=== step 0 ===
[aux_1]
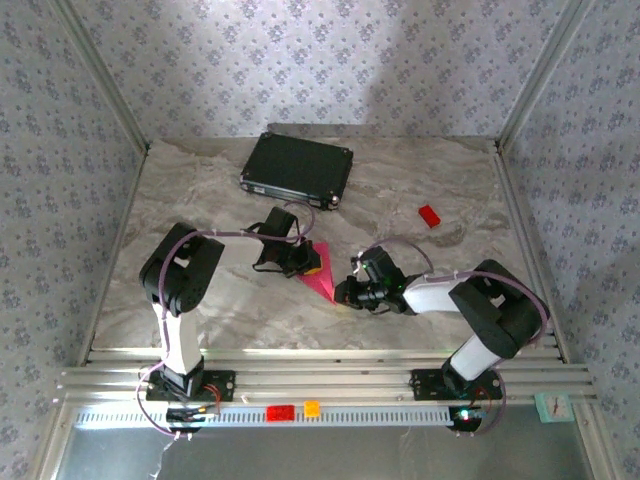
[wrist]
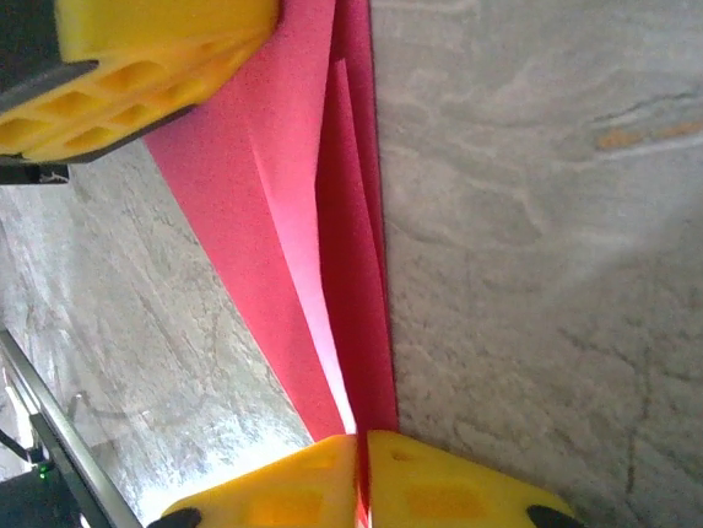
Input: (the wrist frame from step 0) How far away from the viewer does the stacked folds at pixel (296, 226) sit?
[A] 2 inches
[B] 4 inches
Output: [B]
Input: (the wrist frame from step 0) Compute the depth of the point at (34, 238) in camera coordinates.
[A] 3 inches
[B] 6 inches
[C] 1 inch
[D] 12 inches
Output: [D]
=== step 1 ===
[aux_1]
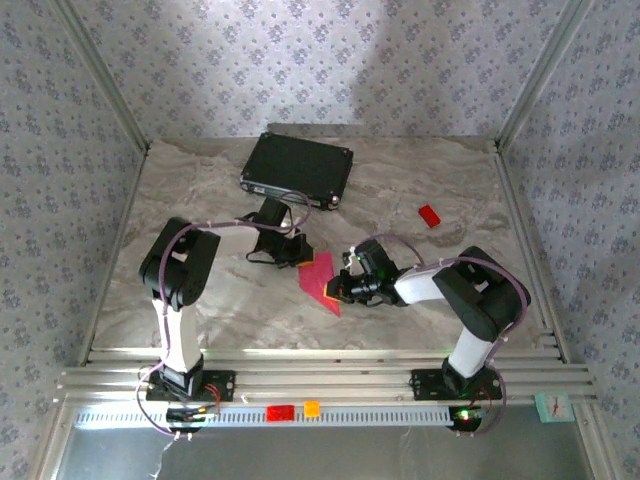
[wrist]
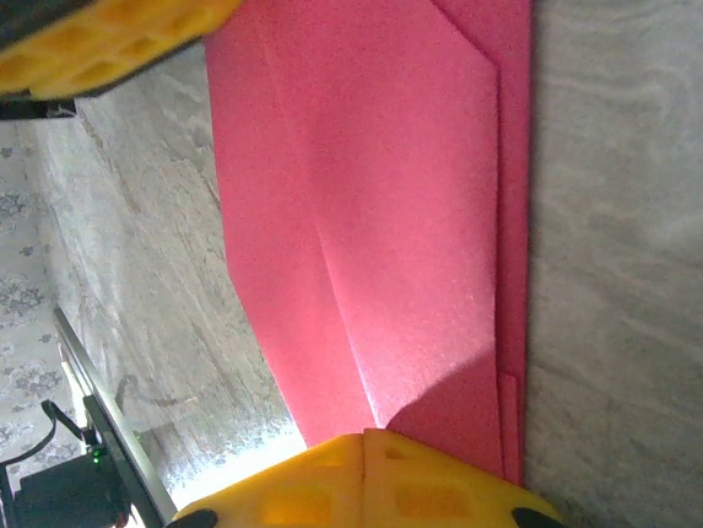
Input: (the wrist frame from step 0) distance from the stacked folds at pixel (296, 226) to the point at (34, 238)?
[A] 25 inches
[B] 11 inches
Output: [B]
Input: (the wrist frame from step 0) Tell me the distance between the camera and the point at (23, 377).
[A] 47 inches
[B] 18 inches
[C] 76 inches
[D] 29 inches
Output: [B]
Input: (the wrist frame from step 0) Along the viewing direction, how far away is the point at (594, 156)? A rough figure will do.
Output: 2 inches
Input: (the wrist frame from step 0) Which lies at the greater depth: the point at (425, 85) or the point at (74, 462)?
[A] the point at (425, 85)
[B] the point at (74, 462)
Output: [B]
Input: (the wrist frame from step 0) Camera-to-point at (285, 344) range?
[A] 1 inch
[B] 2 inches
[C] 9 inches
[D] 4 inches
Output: [D]
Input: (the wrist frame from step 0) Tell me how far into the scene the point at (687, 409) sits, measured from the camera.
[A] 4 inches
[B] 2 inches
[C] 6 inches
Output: [B]
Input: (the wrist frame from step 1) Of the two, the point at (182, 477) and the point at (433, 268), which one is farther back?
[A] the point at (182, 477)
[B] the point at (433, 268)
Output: [A]
